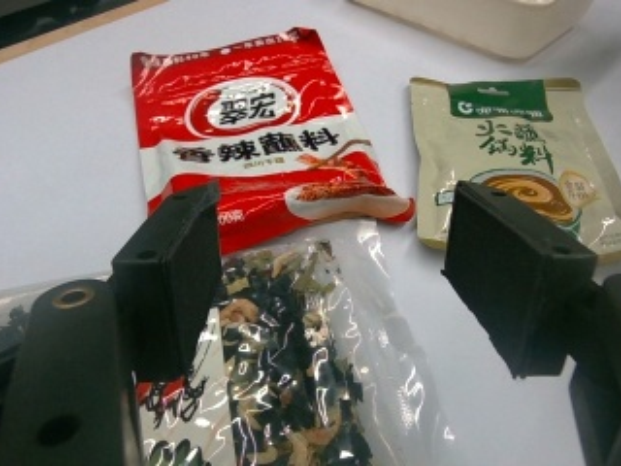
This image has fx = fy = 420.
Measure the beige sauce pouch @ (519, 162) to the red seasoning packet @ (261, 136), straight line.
6.6 in

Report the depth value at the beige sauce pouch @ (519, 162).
10.4 in

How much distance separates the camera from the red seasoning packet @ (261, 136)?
11.4 in

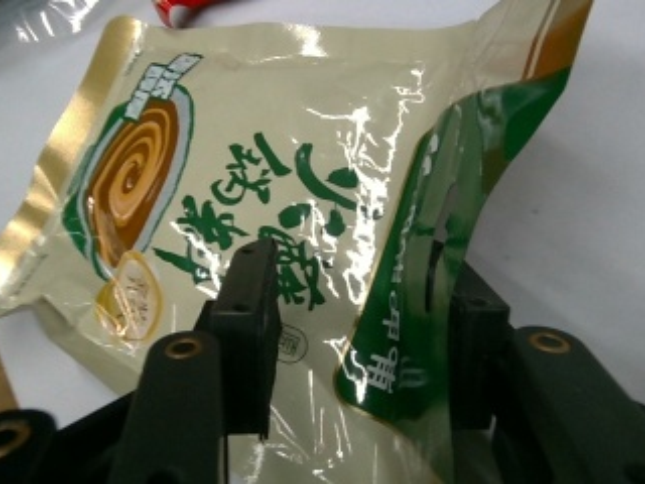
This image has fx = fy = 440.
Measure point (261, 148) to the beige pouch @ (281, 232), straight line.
1.1 in

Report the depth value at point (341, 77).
4.4 in

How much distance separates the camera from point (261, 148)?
4.6 in

